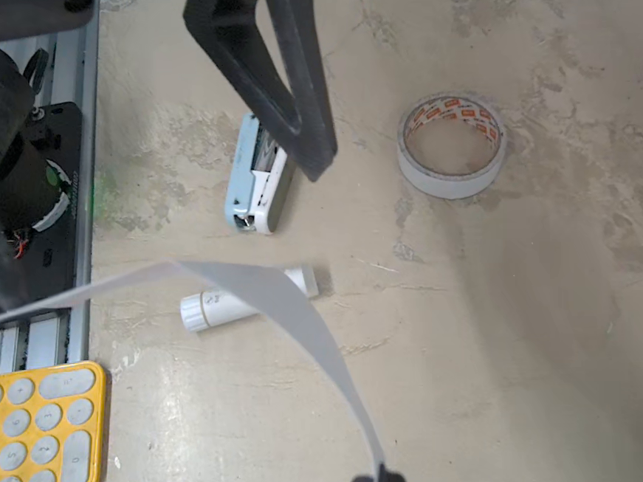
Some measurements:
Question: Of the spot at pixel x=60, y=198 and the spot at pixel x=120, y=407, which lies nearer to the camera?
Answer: The spot at pixel x=120, y=407

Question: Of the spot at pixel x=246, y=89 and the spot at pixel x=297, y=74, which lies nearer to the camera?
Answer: The spot at pixel x=297, y=74

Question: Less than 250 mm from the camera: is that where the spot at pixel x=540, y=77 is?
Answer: No

